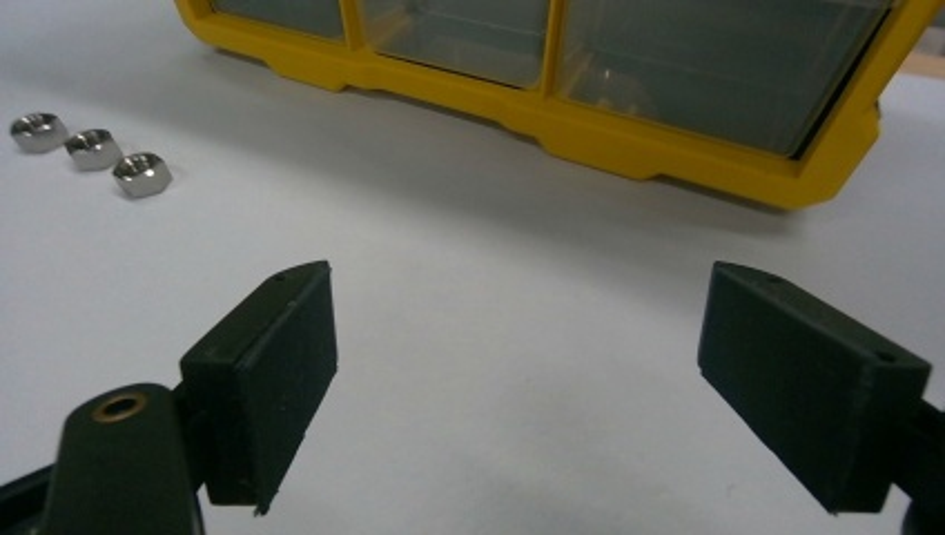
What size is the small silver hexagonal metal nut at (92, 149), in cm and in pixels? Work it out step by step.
Real size ≈ 2.0 cm
Endpoints: (75, 159), (112, 140)
Size in pixels = √((112 − 75)² + (159 − 140)²) = 42 px
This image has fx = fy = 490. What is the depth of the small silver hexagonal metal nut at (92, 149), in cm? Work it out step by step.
Distance from the camera = focal length × real size ÷ size in pixels = 490 × 2.0 ÷ 42 = 23.3 cm
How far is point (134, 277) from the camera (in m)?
0.201
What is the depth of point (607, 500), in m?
0.146
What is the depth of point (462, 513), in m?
0.143
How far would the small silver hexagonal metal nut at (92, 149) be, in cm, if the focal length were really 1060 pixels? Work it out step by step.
Distance from the camera = focal length × real size ÷ size in pixels = 1060 × 2.0 ÷ 42 = 50.5 cm
